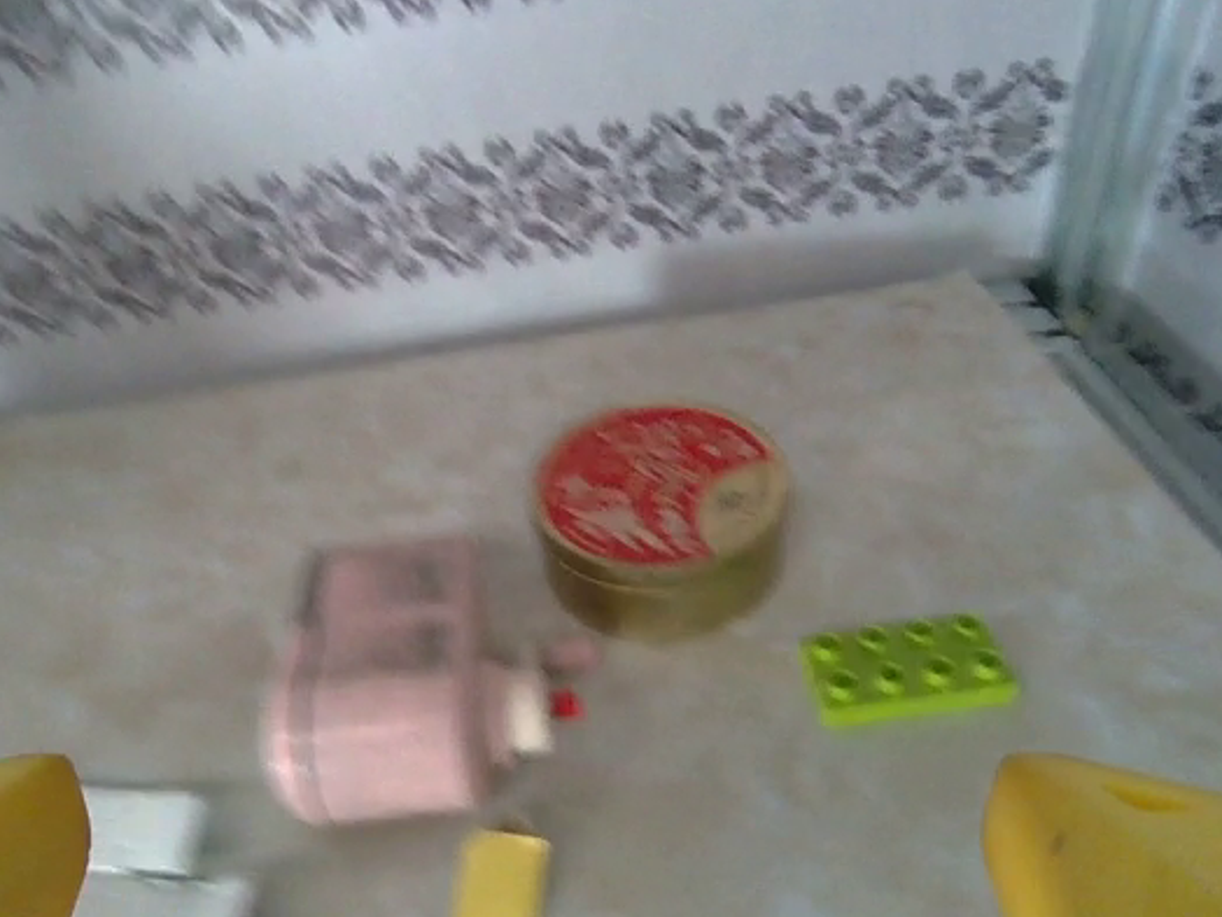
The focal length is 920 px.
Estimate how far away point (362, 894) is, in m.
0.282
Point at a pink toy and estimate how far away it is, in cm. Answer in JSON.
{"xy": [395, 719], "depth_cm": 26.8}
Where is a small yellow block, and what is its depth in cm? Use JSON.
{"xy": [502, 866], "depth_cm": 27.3}
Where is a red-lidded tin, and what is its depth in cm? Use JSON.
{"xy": [658, 498], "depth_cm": 34.3}
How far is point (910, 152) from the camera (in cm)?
48.1
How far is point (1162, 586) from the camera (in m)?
0.328
